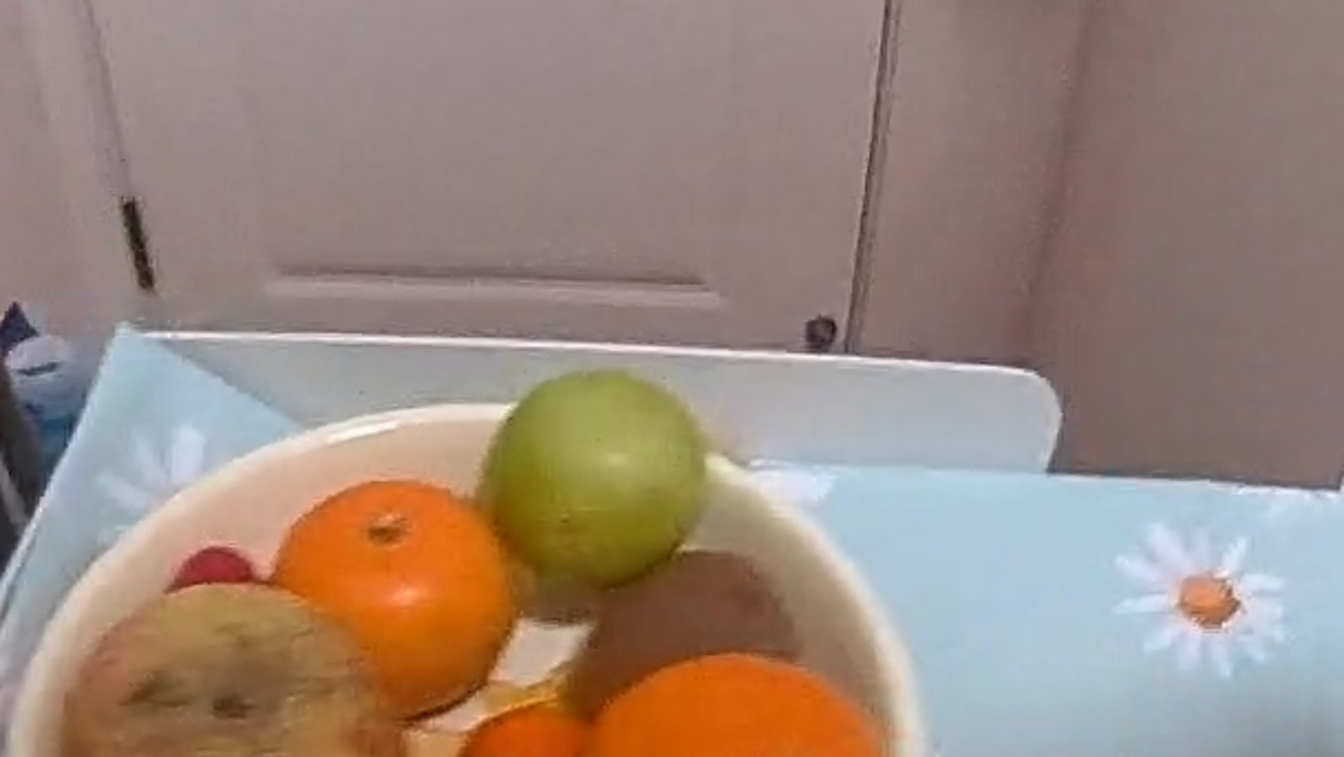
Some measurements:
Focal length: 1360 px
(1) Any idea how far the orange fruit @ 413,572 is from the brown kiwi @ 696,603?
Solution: 6.3 centimetres
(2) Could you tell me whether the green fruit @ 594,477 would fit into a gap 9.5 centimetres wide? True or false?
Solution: true
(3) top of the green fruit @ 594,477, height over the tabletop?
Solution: 6.2 centimetres
